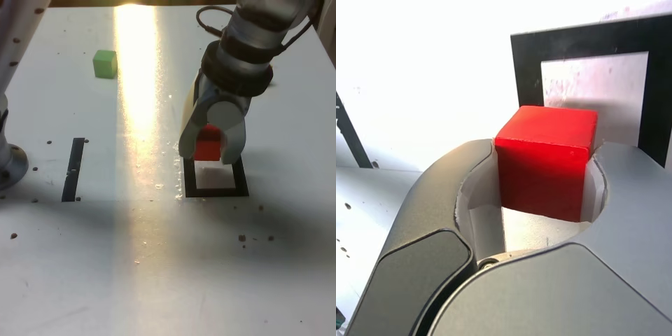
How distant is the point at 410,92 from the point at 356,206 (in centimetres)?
19.8

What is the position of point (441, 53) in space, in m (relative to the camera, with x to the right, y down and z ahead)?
(-0.044, -0.081, 0.193)

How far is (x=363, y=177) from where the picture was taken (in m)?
0.30

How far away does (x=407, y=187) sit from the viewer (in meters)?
0.29

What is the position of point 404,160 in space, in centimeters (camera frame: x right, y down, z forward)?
(-9.6, -0.8, 26.4)

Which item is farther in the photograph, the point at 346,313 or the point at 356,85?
the point at 346,313

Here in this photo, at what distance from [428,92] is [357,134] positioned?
105 millimetres

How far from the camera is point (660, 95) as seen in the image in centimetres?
16.3

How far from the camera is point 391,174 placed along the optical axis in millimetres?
282

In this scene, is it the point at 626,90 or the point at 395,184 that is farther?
the point at 395,184

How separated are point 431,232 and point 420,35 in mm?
166

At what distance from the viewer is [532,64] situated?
17.7 centimetres

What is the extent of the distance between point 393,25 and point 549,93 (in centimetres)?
12.2

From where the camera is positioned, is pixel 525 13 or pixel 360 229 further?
pixel 360 229

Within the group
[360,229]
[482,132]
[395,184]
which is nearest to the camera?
[482,132]

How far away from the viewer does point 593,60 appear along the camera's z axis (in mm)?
164

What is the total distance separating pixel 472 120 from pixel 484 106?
0.02 metres

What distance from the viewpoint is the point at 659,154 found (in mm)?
182

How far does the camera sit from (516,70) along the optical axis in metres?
0.18

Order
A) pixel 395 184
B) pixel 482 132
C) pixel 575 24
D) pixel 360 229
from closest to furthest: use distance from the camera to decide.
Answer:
1. pixel 575 24
2. pixel 482 132
3. pixel 395 184
4. pixel 360 229

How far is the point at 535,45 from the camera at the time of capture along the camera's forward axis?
17.0 centimetres

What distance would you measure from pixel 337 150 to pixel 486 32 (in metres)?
0.21

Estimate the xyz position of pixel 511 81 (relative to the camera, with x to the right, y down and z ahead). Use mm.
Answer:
(5, -59, 188)
